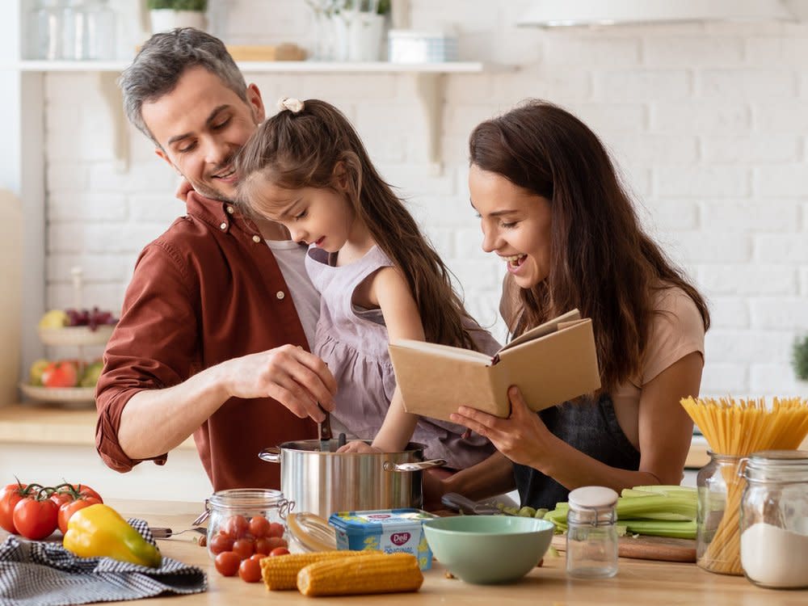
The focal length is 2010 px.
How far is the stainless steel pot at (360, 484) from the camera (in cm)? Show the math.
Opposite edges: (260, 459), (442, 460)
Real size ≈ 24.1 cm
Size in pixels = √((442 - 260)² + (460 - 459)²) = 182 px
Depth = focal length · real size / size in pixels = 2010 · 24.1 / 182 = 266.2 cm
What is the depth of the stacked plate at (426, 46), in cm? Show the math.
Opposite edges: (387, 46), (456, 46)
Real size ≈ 16.0 cm
Size in pixels = 456 - 387 = 69 px
Depth = focal length · real size / size in pixels = 2010 · 16.0 / 69 = 466.1 cm
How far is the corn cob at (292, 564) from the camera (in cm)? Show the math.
Opposite edges: (260, 562), (378, 553)
Real size ≈ 14.5 cm
Size in pixels = √((378 - 260)² + (562 - 553)²) = 118 px
Depth = focal length · real size / size in pixels = 2010 · 14.5 / 118 = 247.0 cm
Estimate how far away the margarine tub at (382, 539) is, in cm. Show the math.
Opposite edges: (329, 518), (432, 519)
Real size ≈ 13.1 cm
Size in pixels = √((432 - 329)² + (519 - 518)²) = 103 px
Depth = focal length · real size / size in pixels = 2010 · 13.1 / 103 = 255.6 cm
